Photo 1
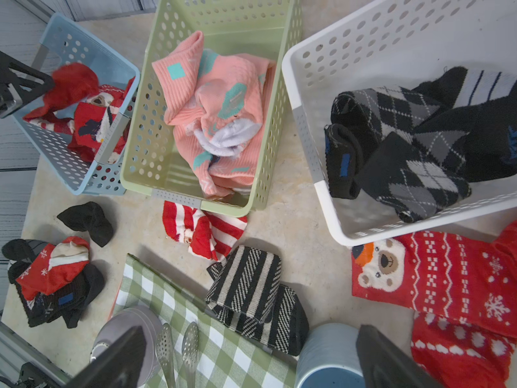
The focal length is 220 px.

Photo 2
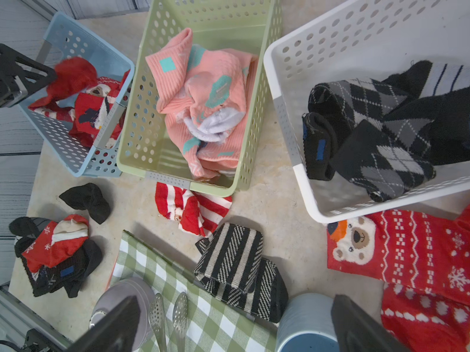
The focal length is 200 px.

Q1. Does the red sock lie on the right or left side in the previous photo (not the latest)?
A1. right

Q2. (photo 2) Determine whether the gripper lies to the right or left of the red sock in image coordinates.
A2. left

